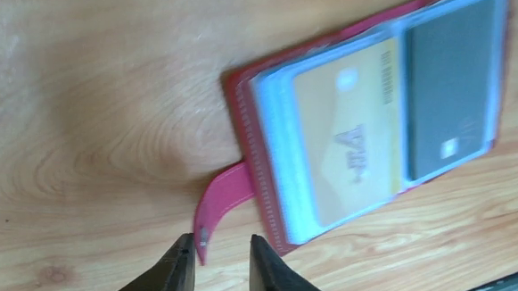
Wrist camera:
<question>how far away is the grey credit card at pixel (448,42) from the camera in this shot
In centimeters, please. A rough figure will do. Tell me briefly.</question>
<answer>19 cm or so.</answer>
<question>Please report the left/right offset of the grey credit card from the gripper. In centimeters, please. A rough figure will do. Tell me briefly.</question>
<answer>About 11 cm to the right.</answer>
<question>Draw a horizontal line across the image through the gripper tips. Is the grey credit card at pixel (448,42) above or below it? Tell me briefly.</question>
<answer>The grey credit card at pixel (448,42) appears above the gripper tips in the image.</answer>
